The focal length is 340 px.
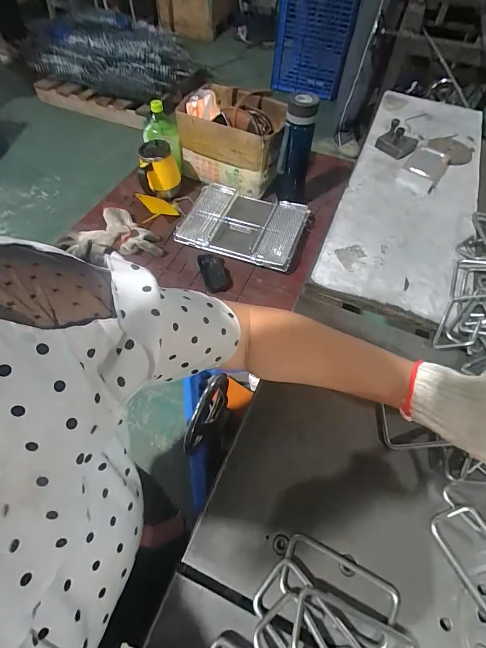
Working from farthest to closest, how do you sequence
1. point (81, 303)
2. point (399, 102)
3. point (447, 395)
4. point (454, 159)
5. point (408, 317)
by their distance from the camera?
point (399, 102) > point (454, 159) > point (408, 317) > point (447, 395) > point (81, 303)

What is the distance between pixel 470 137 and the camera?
760mm

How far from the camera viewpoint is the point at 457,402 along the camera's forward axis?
11.26 inches

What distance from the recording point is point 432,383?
301 mm

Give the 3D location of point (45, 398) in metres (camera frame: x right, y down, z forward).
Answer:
(-0.128, 0.048, 0.218)

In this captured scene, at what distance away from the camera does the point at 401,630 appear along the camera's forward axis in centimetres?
29.4

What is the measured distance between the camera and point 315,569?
0.316 meters

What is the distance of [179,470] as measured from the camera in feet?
3.731

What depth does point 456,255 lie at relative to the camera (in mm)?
553

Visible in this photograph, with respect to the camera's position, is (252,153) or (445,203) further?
(252,153)

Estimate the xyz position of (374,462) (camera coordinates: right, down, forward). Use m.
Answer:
(0.145, 0.152, 0.371)

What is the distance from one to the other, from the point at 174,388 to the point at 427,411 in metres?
1.079

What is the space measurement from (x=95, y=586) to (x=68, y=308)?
23.3 centimetres

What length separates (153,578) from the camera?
0.557m

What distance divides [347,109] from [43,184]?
1976 millimetres

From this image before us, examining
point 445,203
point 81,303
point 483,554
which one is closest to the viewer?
point 81,303

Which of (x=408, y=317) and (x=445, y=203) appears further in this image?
(x=445, y=203)

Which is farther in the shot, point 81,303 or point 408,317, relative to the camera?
point 408,317

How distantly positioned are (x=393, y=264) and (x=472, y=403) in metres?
0.309

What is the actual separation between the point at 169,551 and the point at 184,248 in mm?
669

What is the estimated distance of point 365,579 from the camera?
12.33 inches

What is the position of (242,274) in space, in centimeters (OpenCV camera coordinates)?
(-0.2, -12.7, 86.0)

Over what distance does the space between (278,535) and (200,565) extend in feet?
0.257
